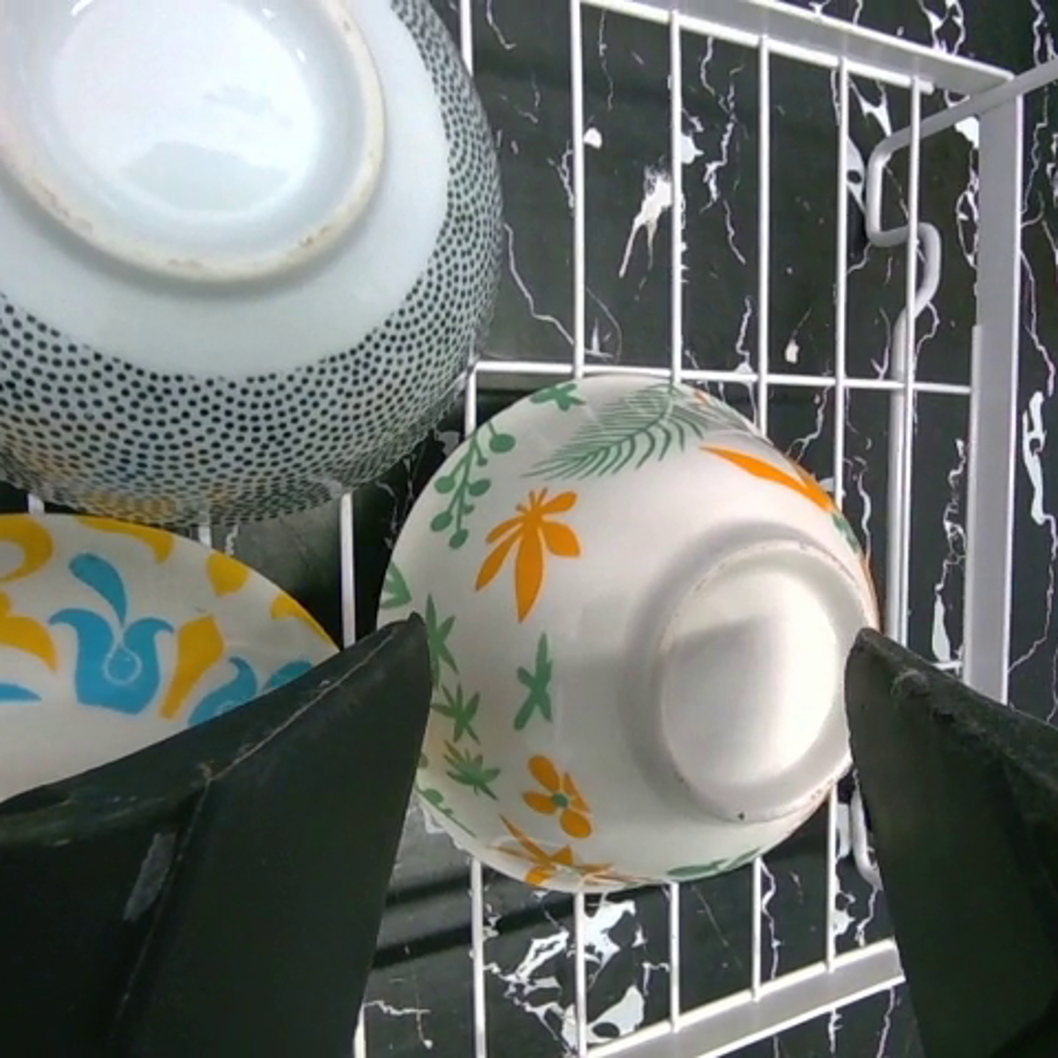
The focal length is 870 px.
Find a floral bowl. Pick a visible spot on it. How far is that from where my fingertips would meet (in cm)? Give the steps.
Where the fingertips would meet: pixel (632, 645), depth ~ 14.9 cm
Floral bowl: pixel (642, 594), depth ~ 15.0 cm
Ahead = object depth - fingertip depth = 15.0 - 14.9 = 0.1 cm
Right of the fingertips ~ 0.2 cm
Down from the fingertips ~ -0.9 cm
Straight-line distance = sqrt(ahead**2 + right**2 + down**2) = sqrt(0.1**2 + 0.2**2 + (-0.9)**2) = 0.9 cm
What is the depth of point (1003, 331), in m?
0.25
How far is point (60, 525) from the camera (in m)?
0.16
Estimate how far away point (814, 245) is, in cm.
28.3
